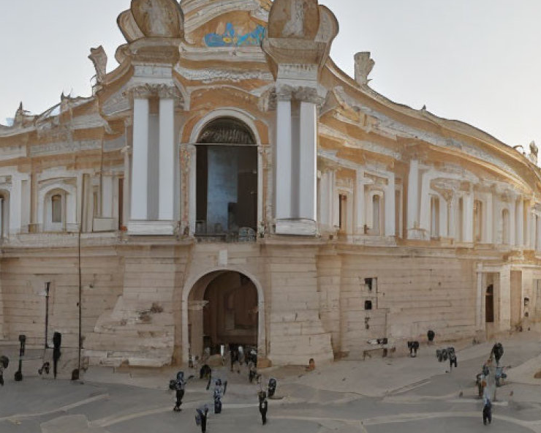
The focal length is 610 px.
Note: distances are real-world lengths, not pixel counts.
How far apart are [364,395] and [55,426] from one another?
992 centimetres

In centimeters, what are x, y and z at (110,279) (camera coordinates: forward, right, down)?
(2773, -730, 289)

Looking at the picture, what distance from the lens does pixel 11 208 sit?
32169 mm

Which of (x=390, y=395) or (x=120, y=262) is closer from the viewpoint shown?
(x=390, y=395)

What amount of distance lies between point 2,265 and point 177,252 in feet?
36.2

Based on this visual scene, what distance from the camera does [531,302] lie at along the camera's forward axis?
1852 inches

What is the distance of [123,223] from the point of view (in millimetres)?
29628

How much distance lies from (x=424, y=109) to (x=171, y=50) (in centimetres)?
1979

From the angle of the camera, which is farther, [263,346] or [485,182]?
[485,182]

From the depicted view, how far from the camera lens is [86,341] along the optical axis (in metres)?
23.9

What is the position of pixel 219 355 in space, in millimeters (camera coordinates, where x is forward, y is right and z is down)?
(26067, -2173, 5916)

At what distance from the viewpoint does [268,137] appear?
25773mm

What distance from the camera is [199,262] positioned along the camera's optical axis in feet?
79.3

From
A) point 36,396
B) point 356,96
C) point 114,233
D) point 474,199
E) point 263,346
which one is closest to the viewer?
point 36,396

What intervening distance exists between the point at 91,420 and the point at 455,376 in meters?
13.9

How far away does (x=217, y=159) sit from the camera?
30179mm

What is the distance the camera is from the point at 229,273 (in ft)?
94.2

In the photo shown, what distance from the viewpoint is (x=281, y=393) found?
66.2ft

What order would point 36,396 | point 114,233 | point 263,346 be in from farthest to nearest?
point 114,233
point 263,346
point 36,396

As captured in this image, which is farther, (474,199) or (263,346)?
(474,199)

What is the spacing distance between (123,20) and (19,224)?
1276 centimetres

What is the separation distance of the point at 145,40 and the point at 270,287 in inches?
426

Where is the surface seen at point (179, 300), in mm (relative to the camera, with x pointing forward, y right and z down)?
(23876, -3569, 3309)
